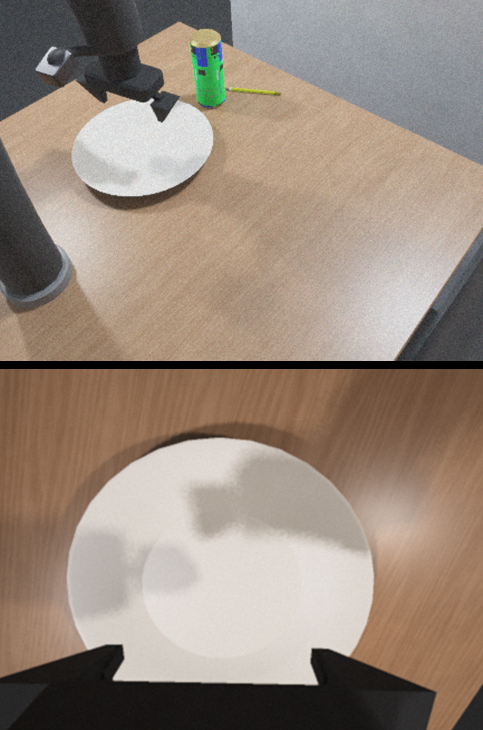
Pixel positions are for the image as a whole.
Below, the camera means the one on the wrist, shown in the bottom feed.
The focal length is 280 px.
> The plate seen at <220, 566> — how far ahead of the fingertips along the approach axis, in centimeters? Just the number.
9.1
